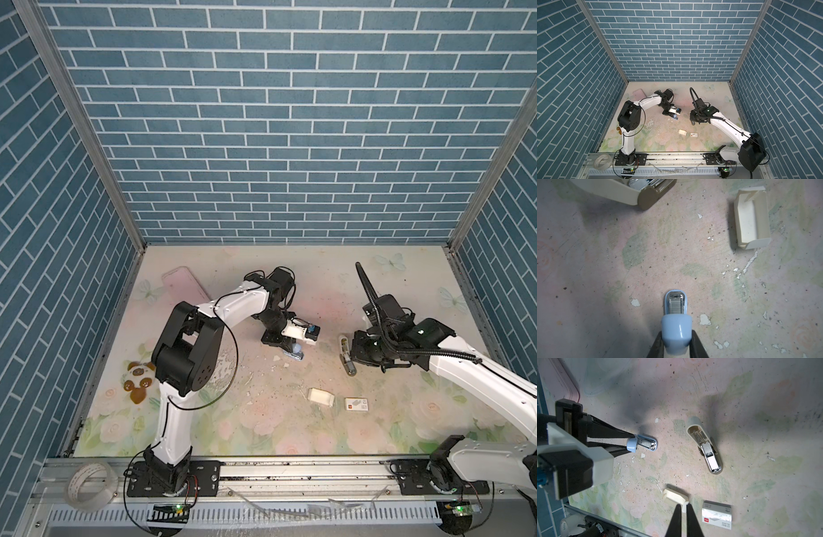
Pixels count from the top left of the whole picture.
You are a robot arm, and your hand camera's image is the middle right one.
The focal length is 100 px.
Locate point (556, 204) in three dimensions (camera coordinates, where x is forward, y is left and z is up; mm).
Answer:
(134, 159, 90)

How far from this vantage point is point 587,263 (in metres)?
0.135

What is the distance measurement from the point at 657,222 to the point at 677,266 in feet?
0.199

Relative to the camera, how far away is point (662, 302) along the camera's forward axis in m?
0.134

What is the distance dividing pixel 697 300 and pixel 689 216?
4.11 inches

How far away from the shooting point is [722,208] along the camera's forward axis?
13.3cm

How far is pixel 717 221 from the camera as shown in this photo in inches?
5.23

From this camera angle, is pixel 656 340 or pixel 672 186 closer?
pixel 656 340

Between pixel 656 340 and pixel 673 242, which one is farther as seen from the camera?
pixel 673 242

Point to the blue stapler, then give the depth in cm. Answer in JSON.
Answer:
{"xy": [676, 324], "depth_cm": 7.8}

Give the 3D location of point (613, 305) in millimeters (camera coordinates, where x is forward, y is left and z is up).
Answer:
(135, 85, -36)

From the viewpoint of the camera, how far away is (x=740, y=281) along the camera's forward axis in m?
0.133

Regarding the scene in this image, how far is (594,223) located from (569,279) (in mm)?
77

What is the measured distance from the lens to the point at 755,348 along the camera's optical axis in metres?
0.134

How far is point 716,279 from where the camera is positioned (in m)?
0.133

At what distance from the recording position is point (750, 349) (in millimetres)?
134

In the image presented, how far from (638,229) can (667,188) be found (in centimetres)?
6.1
